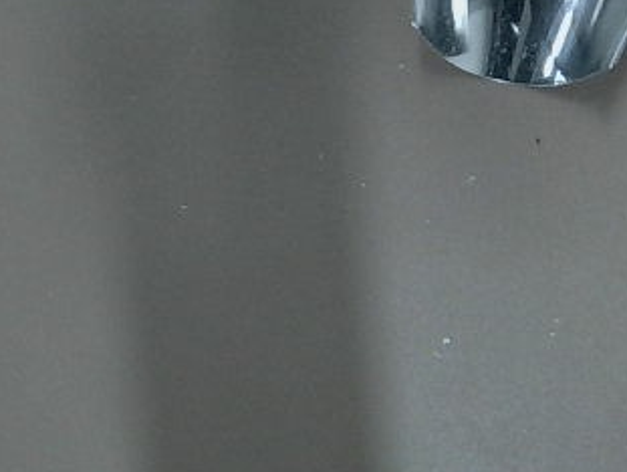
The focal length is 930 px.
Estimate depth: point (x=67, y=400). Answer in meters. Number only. 0.372
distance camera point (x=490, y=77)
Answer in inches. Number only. 12.5
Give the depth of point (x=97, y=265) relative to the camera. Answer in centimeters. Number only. 36.1
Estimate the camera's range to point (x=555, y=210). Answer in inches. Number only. 12.9
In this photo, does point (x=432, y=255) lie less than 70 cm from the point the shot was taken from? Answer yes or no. Yes.
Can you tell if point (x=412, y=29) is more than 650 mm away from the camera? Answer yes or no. No.
